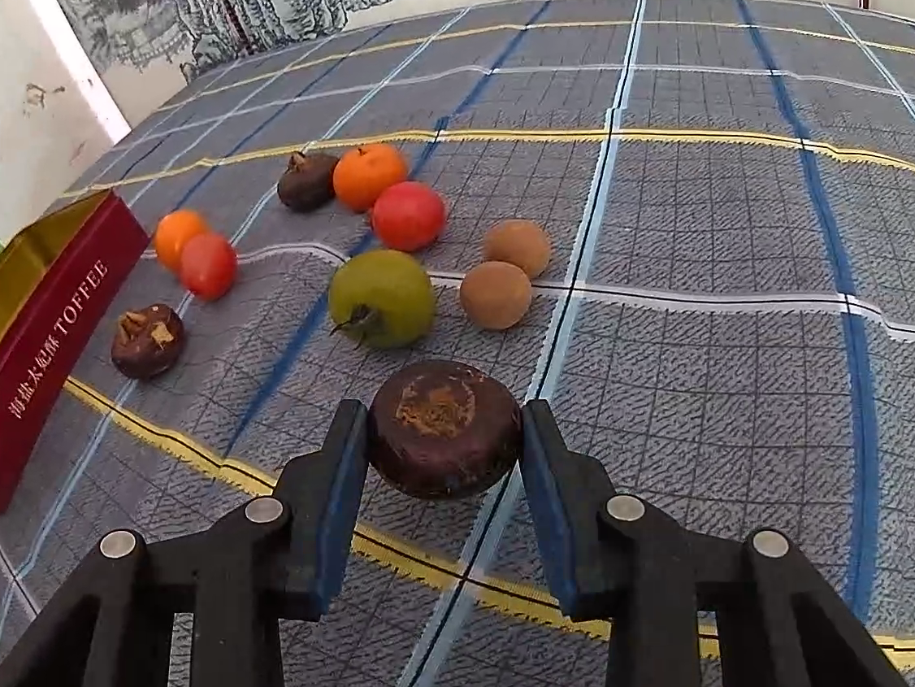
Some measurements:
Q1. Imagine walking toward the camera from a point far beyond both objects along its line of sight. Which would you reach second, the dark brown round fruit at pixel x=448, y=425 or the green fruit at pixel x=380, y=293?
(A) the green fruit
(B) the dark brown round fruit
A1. (B)

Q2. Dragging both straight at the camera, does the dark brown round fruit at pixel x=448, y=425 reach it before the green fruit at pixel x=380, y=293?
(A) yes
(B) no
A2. (A)

